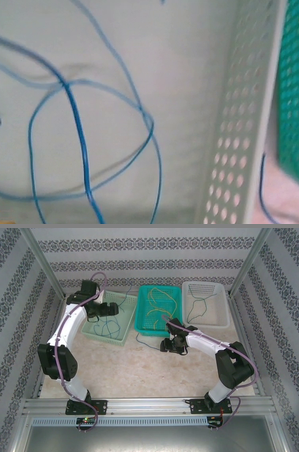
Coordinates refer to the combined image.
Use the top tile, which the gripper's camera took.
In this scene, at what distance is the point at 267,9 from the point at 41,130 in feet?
0.712

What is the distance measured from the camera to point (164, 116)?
0.974 feet

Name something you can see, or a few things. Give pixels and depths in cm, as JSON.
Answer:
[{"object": "pale basket", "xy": [241, 132], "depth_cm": 25.0}]

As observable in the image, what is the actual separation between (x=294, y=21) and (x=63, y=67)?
21.1 cm

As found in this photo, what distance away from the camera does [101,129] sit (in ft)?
0.936

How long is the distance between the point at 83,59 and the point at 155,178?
12.8cm

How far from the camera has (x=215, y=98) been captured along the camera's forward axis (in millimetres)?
307

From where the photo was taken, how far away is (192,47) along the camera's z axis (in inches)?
12.10

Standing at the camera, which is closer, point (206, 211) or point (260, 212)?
point (206, 211)

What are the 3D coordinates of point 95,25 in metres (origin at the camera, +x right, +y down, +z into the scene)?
(-0.049, -0.079, 0.292)

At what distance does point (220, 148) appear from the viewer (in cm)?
28.1

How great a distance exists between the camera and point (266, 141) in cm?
31.6

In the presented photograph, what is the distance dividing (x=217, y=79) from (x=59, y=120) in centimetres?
15.6

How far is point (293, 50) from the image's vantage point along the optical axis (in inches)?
10.77

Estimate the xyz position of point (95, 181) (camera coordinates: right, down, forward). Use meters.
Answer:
(-0.048, 0.062, 0.281)

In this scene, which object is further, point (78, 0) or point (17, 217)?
point (78, 0)

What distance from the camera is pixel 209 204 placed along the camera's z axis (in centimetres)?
28.0

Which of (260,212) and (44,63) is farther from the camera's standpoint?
(260,212)
